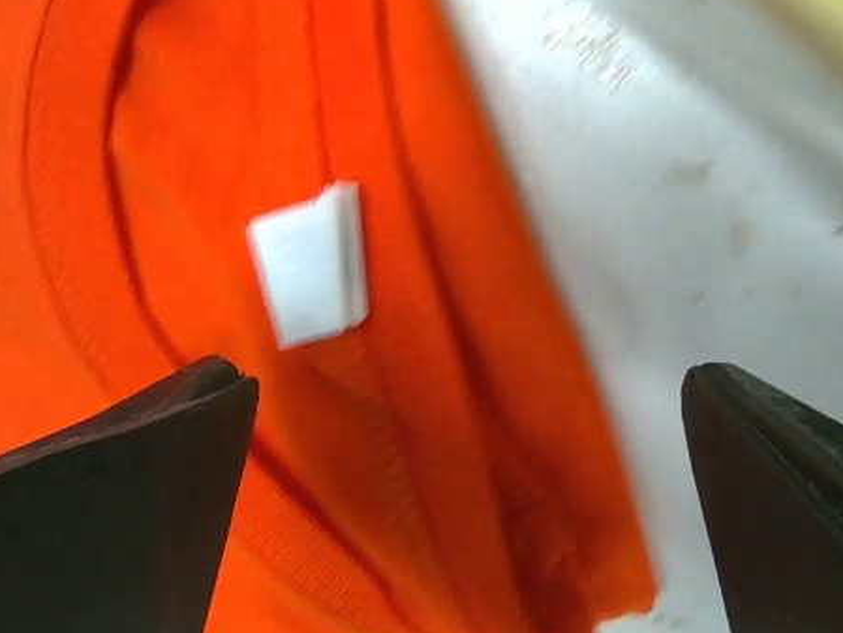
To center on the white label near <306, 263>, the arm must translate left.
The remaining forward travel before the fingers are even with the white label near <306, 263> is 1.1 inches.
